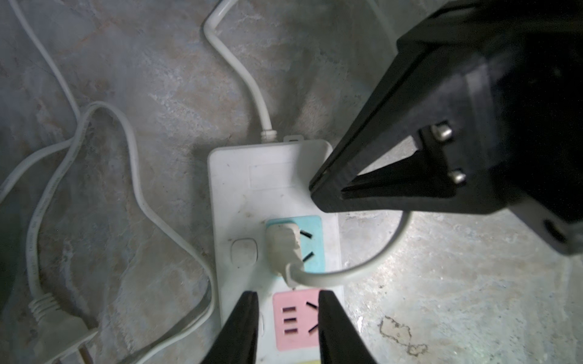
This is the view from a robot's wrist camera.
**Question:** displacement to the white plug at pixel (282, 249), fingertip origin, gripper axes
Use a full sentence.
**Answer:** The move that takes the tool tip to the white plug at pixel (282, 249), in its own frame, is 0.3 cm left, 1.0 cm up and 2.0 cm forward.

